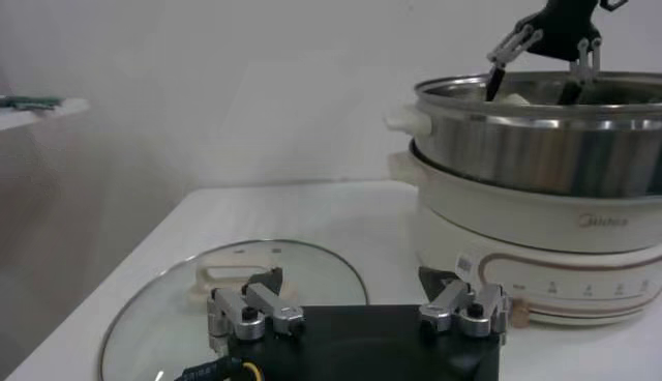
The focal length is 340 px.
Give me the range from the camera to the cover @ (156, 312). Measure in cm.
=> 39.7
For the log: distance between the surface at (308, 243) and the cover @ (156, 312) (cm)?
=> 21.5
Say the depth of the surface at (77, 183). Measure in cm.
=> 75.0
Find the distance between the surface at (308, 243) and the camera. Measure in cm.
=> 51.0
Estimate the real-world distance between the surface at (66, 276) and the surface at (319, 63). Measure in cm.
=> 81.8
